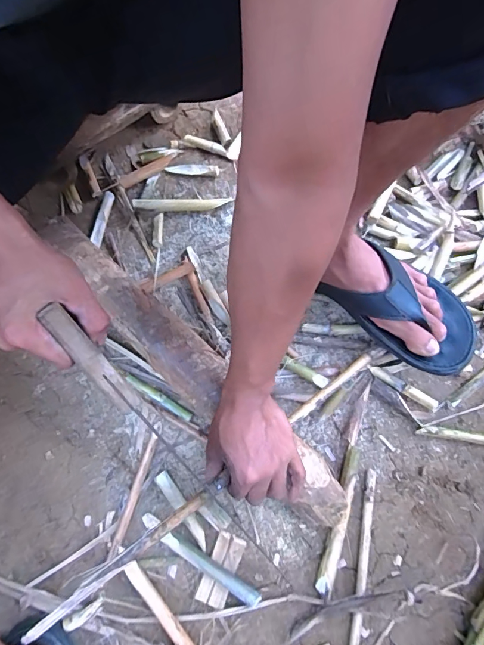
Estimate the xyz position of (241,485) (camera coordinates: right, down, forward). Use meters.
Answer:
(-0.001, 0.166, 0.408)

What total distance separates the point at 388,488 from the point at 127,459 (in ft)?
1.088

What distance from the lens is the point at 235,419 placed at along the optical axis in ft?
1.365

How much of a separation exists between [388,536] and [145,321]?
39.3cm

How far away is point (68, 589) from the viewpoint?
0.477 meters

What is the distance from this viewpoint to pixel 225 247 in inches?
22.44

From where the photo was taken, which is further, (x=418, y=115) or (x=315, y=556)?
(x=315, y=556)

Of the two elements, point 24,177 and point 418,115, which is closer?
point 418,115

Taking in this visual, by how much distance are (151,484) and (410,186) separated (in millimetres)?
546

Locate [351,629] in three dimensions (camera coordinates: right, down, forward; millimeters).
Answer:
(126, 351, 457)

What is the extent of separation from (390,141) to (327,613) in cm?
47.6

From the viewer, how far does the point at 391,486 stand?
498 mm

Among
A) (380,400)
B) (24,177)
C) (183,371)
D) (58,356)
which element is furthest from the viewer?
(380,400)

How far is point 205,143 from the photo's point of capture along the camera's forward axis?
1.995 feet

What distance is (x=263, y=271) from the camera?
30.2cm

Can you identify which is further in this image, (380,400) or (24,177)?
(380,400)

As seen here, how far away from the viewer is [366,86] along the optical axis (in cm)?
21.5

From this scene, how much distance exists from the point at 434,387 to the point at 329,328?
15.6 cm

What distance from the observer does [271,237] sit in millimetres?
285

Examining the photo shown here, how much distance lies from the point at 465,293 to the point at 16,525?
0.653 m

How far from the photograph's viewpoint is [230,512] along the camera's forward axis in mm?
496

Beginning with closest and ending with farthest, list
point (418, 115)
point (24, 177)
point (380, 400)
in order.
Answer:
point (418, 115) → point (24, 177) → point (380, 400)

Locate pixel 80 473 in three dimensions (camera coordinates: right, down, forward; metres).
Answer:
(-0.205, 0.191, 0.506)
